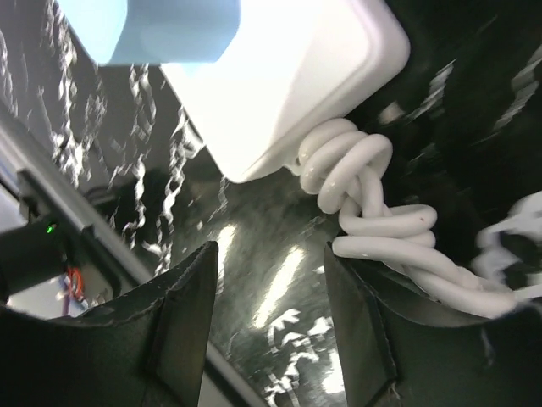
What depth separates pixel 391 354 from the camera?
66 mm

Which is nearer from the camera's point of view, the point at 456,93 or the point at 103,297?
the point at 456,93

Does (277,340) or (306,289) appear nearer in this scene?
(306,289)

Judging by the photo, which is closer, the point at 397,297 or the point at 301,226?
the point at 397,297

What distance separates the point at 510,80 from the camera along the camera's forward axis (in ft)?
0.314

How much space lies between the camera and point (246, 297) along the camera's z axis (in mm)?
200

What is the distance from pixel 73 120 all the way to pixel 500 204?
0.301 metres

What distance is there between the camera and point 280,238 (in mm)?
169

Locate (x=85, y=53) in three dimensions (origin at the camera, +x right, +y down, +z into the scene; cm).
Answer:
(-13.2, -10.7, 23.0)

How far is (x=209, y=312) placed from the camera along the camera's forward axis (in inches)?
5.23

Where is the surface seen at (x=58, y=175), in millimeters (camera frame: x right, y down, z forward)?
(-219, -32, 333)

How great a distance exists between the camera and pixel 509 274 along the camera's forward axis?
0.362ft

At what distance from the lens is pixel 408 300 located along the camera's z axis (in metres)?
0.082

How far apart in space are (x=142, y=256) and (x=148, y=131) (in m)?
0.108

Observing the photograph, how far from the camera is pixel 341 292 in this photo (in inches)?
4.47

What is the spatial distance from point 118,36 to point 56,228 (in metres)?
0.309

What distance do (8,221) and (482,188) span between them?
21.13 inches
